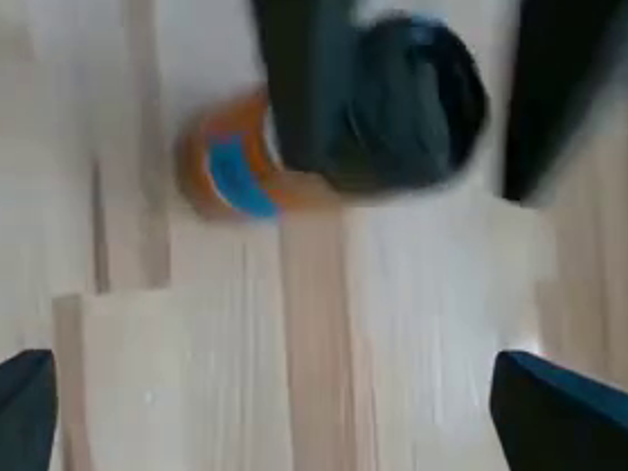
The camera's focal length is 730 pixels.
- Distance (the surface at (550,341), the surface at (464,339)): 2.1 inches
- camera depth of the surface at (286,262): 11.0 inches
- real distance the surface at (165,330) to the surface at (286,262): 2.2 inches
- farthest of the surface at (237,5) and the surface at (464,339): The surface at (464,339)
- depth to the surface at (226,43): 10.7 inches
- nearest to cam (the surface at (257,454)|the surface at (550,341)): The surface at (257,454)
- the surface at (165,330) camera depth: 9.9 inches
